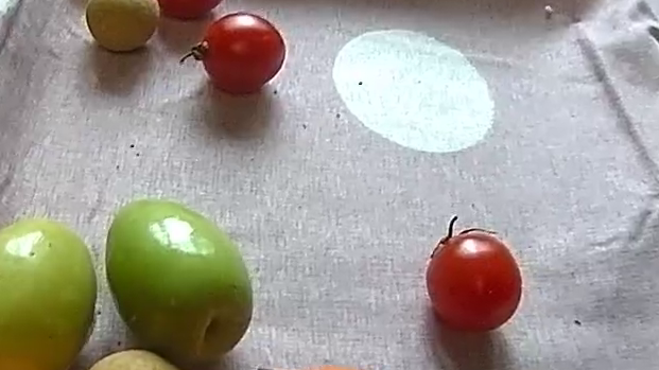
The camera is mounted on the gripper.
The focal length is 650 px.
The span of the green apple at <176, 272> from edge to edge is 3.2 cm.
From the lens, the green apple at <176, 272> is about 14.4 cm away.
